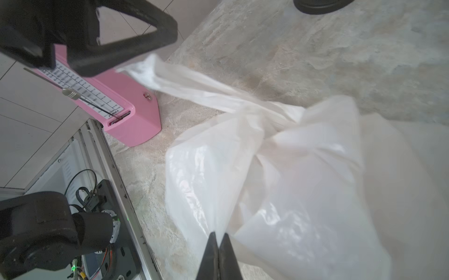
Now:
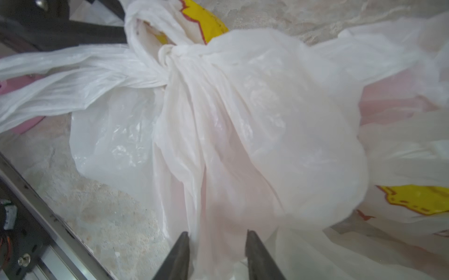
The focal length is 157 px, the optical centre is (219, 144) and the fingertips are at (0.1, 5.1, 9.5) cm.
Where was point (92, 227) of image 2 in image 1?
[178, 278]
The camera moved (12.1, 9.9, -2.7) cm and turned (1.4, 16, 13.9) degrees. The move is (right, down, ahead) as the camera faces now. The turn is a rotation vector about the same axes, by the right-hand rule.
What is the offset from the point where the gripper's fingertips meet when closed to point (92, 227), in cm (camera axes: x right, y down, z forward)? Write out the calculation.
Match in image 1: (178, 278)
Lens distortion: small
Without the rotation = (178, 278) rotated by (-1.4, -16, -13.9) degrees = (165, 310)
Disparity in y = 310 - 227 = 83 px
Pixels from centre = 310 - 144 = 166 px
Depth = (focal length * move down - pixels from centre * move ahead) / disparity = (157 * 9.9 - 166 * (-2.7)) / 83 = (1554.3 - (-448.2)) / 83 = 2002.5 / 83 = 24.1 cm
Right of the camera: about -19.6 cm
Down from the camera: about 11.8 cm
From the fingertips = (right, down, depth) - fingertips = (-19.6, 11.8, 24.1) - (0.1, 5.1, 9.5) = (-19.7, 6.7, 14.6) cm
If I closed now, would that point be between the fingertips? no
